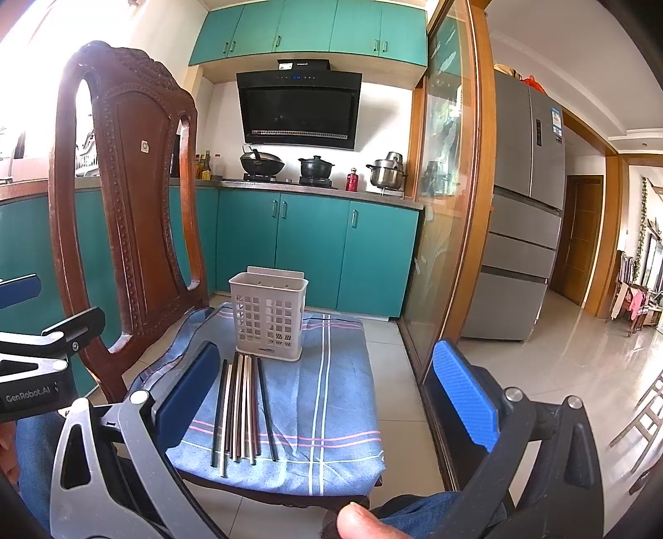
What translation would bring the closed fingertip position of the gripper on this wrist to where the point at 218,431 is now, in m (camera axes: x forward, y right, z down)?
(0.148, -0.153, 0.190)

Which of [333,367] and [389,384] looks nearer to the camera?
[333,367]

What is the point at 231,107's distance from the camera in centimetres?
170.5

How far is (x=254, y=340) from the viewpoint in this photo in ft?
1.526

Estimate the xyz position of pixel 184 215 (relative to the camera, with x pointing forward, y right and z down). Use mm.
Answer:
(512, -333, -124)

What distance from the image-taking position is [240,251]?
5.013 feet

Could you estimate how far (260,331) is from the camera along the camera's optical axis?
0.458 m

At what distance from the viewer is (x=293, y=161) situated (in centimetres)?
179.5

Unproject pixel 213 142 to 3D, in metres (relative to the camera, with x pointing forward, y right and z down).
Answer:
(1.778, -0.958, -1.059)

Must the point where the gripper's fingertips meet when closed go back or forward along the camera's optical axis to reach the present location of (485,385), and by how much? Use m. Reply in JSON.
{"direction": "back", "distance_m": 0.058}

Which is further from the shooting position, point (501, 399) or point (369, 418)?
point (369, 418)

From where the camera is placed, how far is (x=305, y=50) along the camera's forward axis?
1223 mm

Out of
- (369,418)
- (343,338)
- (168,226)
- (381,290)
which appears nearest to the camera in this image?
(369,418)

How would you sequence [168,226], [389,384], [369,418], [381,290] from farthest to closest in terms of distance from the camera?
1. [381,290]
2. [389,384]
3. [168,226]
4. [369,418]

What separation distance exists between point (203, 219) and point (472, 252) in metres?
1.400

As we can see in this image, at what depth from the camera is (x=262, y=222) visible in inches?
57.90

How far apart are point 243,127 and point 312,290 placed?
1.333 metres

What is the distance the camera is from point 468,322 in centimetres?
135.8

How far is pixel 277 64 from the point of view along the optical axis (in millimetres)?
1410

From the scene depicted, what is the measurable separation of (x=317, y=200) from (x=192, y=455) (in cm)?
135.0

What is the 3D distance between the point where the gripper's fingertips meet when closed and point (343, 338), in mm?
443

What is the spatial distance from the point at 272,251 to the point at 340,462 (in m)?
1.360

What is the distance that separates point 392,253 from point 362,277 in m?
0.224

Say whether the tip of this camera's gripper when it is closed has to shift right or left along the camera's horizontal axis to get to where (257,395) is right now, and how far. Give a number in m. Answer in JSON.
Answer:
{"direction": "left", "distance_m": 0.115}

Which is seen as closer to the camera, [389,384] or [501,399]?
[501,399]

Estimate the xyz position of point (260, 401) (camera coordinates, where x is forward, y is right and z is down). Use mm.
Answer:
(351, -108, 208)

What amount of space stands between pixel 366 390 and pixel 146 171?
1.773ft
